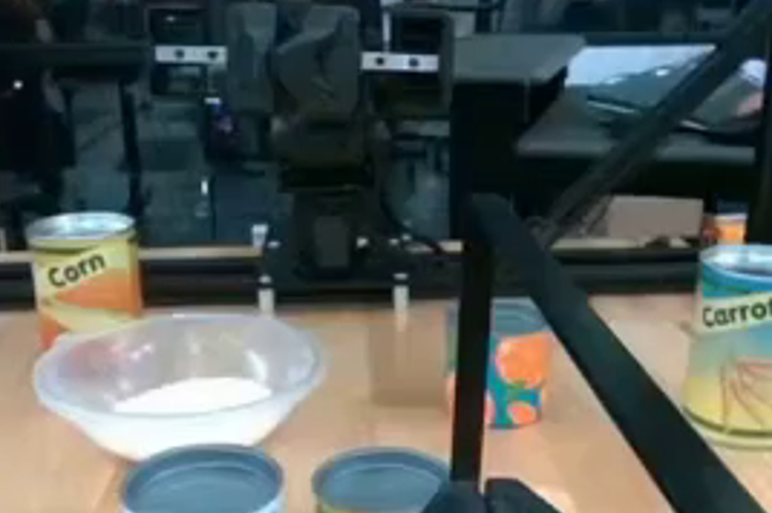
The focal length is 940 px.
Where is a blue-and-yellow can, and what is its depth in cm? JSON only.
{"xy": [761, 280], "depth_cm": 47.9}
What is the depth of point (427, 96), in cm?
56.3
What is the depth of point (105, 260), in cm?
58.3
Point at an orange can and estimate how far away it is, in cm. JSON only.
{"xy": [82, 243], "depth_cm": 57.3}
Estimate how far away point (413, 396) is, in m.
0.584
